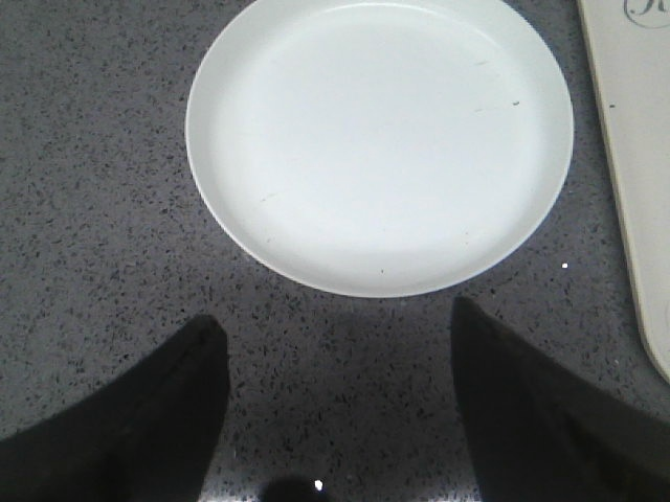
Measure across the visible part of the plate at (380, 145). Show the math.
Actual span ≈ 17.9 cm
Edge pixels: (187, 148), (571, 148)
Apparent span = 571 - 187 = 384 px
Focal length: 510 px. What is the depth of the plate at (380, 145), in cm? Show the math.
Depth = focal length × actual span / apparent span = 510 × 17.9 / 384 = 23.8 cm
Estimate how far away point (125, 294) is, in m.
0.241
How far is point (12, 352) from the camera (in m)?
0.234
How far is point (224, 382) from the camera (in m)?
0.109
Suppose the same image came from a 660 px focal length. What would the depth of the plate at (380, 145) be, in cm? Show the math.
Depth = focal length × actual span / apparent span = 660 × 17.9 / 384 = 30.8 cm
